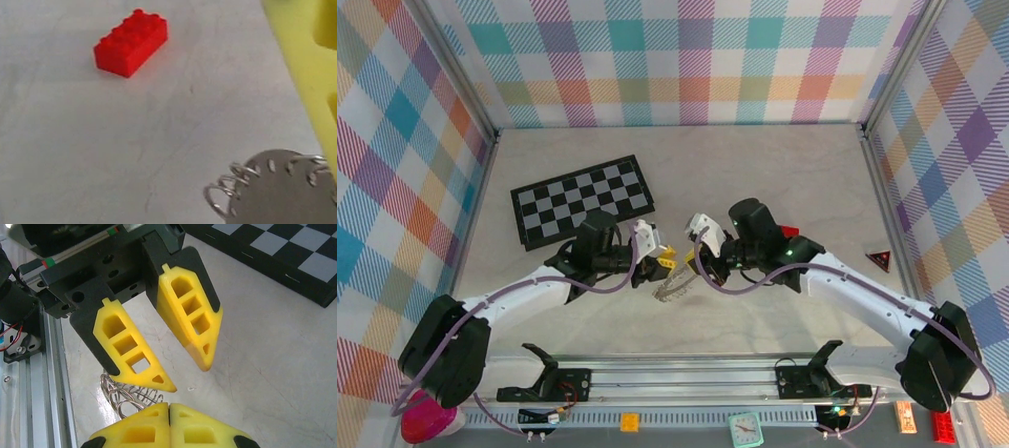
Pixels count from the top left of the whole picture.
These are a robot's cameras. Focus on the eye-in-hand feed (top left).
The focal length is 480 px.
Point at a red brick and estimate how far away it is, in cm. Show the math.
Position in the image: (130, 41)
Edges: (104, 69), (159, 14)
Size in the image = sqrt((159 - 104)**2 + (69 - 14)**2) = 78 px
True size ~ 6.7 cm
Depth = focal length * true size / size in the image = 480 * 6.7 / 78 = 41.2 cm
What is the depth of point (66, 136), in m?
0.337
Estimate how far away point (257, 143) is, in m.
0.341
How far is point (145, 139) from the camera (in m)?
0.338
